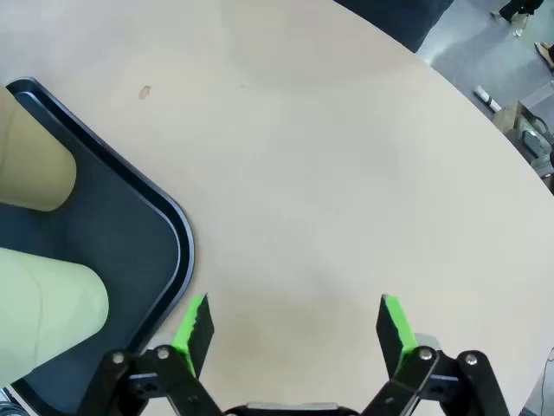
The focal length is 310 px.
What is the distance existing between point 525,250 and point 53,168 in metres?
0.50

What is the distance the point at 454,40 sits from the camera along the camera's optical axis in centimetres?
142.6

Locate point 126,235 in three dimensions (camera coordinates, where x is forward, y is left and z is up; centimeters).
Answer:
(24.7, 13.0, -1.8)

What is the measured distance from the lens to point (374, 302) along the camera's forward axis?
26.0 centimetres

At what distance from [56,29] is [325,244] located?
424mm

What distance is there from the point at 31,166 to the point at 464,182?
0.40 metres

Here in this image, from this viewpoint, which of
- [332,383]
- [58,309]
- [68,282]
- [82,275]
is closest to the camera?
[58,309]

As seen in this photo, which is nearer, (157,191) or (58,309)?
(58,309)

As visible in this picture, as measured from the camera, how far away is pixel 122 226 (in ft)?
0.81

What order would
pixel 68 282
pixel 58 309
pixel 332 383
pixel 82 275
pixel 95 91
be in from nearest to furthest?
pixel 58 309 → pixel 68 282 → pixel 82 275 → pixel 332 383 → pixel 95 91

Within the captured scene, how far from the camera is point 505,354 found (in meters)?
0.27

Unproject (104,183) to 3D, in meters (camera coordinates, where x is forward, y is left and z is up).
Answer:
(0.252, 0.158, 0.028)

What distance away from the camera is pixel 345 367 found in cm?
24.8

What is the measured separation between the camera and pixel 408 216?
0.28 metres

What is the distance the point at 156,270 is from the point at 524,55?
254.8cm

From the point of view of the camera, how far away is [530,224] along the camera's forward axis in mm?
295

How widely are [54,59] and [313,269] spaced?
1.241 ft

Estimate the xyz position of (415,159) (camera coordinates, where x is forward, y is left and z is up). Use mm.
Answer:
(289, -137, 56)

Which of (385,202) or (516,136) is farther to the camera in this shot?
(516,136)

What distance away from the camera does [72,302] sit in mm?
169

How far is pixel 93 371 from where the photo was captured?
0.725 ft

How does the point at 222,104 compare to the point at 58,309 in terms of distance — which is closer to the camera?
the point at 58,309

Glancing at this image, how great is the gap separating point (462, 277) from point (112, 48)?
447 millimetres
